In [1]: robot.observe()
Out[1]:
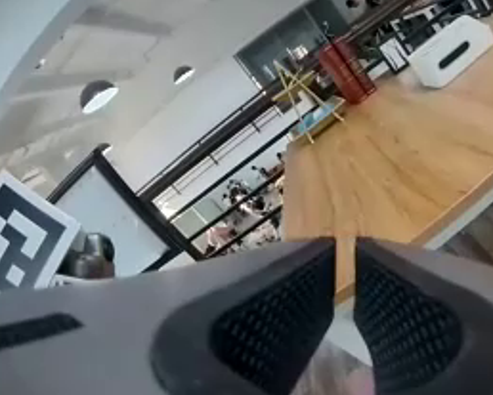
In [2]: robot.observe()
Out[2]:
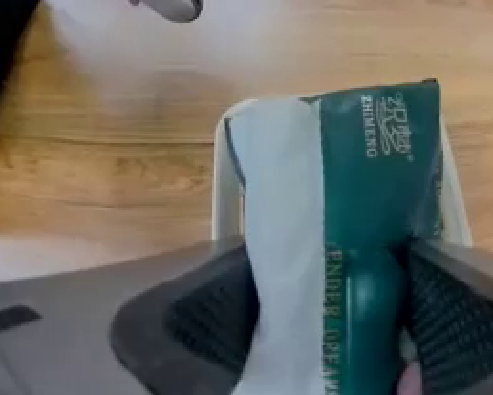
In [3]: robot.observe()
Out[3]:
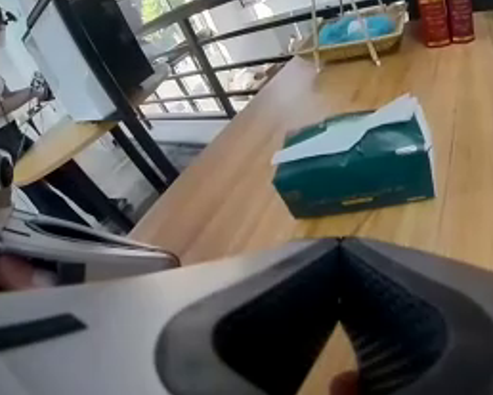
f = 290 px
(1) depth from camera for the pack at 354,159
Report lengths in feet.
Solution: 0.8 ft.
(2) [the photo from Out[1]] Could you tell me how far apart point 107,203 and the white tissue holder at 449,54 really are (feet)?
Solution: 3.9 ft.
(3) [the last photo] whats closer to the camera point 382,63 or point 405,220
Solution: Point 405,220.
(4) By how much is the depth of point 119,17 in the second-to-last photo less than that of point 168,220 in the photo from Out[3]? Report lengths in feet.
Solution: 0.5 ft.
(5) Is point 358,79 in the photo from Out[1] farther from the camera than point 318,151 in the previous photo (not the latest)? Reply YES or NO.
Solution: YES.
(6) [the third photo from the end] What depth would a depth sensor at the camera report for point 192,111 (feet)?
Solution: 20.2 ft.
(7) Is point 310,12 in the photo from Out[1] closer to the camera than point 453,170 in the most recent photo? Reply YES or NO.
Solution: NO.
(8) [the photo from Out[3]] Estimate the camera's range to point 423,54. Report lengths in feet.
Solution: 1.4 ft.
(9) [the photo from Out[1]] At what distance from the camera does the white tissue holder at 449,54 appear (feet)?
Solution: 1.8 ft.
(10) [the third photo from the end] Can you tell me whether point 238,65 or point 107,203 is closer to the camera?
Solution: Point 107,203.
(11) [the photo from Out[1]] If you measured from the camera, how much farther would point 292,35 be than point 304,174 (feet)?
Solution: 14.4 ft.
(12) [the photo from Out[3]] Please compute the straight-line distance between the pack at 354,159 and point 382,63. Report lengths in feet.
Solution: 1.2 ft.
